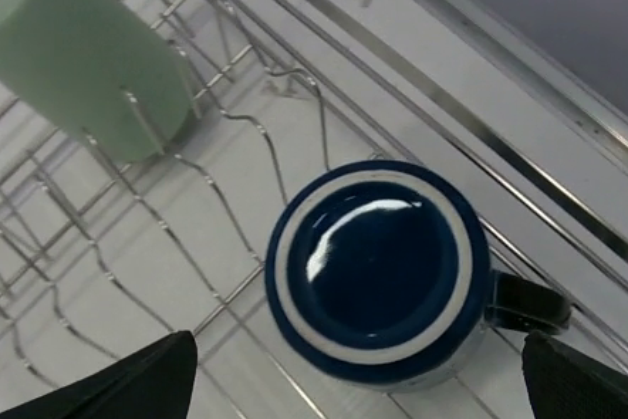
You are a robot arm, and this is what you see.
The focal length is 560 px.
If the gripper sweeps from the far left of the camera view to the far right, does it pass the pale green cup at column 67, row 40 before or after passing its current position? Before
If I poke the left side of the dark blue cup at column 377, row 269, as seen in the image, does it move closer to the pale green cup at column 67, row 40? No
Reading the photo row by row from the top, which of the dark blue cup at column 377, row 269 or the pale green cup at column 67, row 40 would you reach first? The pale green cup
